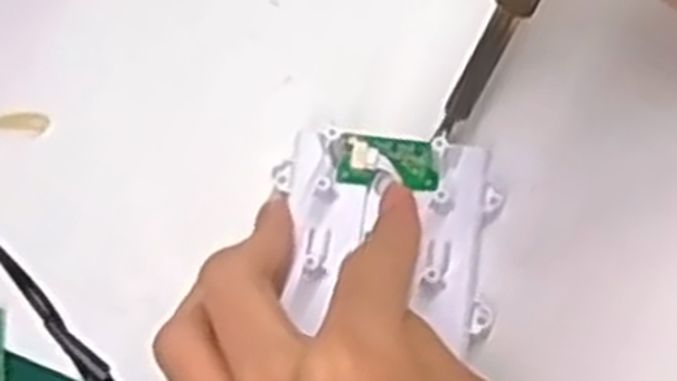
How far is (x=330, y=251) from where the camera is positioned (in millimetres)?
343

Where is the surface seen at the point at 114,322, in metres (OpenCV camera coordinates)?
(-0.067, 0.040, 0.351)

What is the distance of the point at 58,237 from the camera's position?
0.363 metres

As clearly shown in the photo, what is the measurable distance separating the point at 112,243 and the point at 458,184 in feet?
0.361

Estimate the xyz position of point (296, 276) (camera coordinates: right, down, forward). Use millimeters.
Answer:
(-12, 25, 336)

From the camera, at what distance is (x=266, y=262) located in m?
0.318

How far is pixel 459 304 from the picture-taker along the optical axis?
1.092 feet

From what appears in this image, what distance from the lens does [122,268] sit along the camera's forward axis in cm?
36.1

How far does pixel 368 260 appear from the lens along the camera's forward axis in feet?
1.002

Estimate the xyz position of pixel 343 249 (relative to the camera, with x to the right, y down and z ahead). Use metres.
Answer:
(0.002, 0.018, 0.343)

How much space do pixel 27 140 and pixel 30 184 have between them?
15mm

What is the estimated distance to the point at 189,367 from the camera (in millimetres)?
297

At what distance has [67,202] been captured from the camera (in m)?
0.369

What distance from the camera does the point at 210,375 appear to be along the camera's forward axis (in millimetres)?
291
